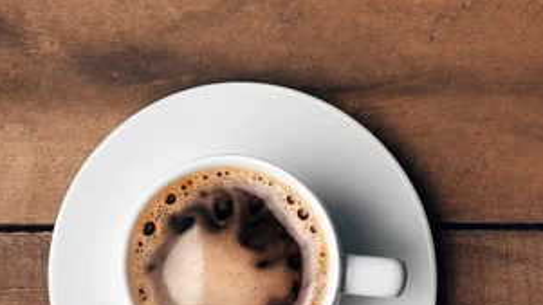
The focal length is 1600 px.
How far does the white coffee cup at pixel (340, 268) lie from the point of view of this shot, in cm? Digits only.
Answer: 56.4
